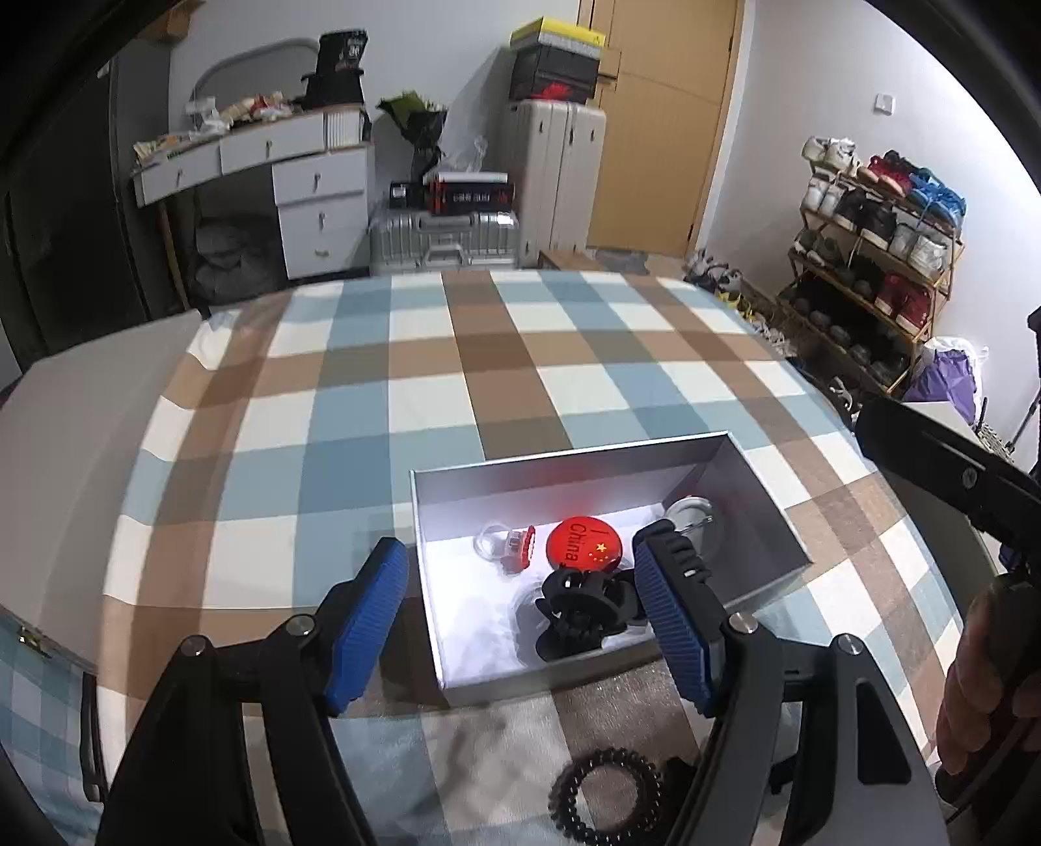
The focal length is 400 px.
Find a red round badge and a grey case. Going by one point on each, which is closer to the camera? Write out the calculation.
Red round badge: pixel (583, 541), depth ≈ 21.8 cm
Grey case: pixel (406, 242), depth ≈ 105.3 cm
Compare the depths: 21.8 < 105.3
Answer: red round badge
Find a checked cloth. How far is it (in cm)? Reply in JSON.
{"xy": [294, 418], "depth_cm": 27.4}
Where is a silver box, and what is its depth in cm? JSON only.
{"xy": [486, 624], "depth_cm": 18.7}
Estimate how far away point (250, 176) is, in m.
1.132
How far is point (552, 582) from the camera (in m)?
0.179
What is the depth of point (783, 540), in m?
0.172
